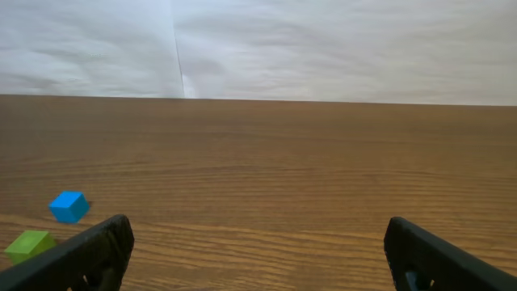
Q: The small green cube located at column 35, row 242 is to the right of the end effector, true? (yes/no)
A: no
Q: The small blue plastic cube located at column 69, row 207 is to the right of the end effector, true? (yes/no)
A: no
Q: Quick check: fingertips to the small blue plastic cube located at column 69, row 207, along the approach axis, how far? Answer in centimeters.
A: 16.3 centimeters
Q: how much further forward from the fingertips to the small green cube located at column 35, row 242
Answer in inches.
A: 4.4 inches
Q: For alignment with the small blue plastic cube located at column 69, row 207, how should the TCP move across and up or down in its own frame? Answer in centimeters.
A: left by 22.6 centimeters / down by 13.5 centimeters
